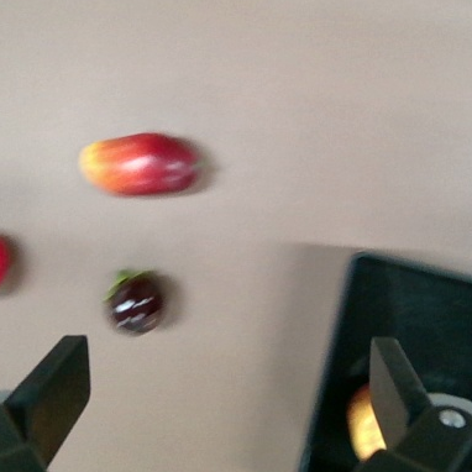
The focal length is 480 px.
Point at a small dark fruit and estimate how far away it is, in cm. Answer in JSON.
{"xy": [135, 300], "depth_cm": 47.3}
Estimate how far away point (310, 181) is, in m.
0.494
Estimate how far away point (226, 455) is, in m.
0.509
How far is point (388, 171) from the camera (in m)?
0.482
